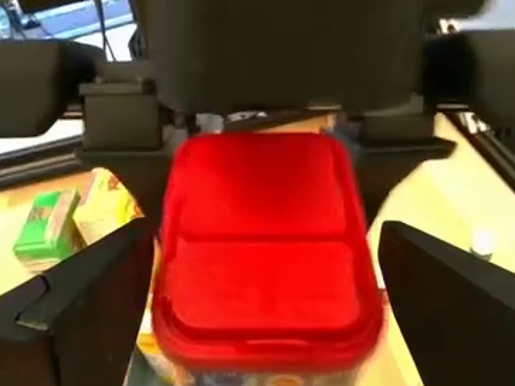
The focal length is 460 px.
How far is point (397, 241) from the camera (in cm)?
9.7
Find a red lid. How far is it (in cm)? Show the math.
Location: (267, 304)
Edge pixels: (163, 251), (368, 251)
Size in pixels = 368 − 163 = 205 px
Physical size ≈ 4.2 cm
Depth = focal length × physical size ÷ size in pixels = 460 × 4.2 ÷ 205 = 9.4 cm
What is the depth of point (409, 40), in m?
0.07
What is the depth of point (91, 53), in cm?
15.1
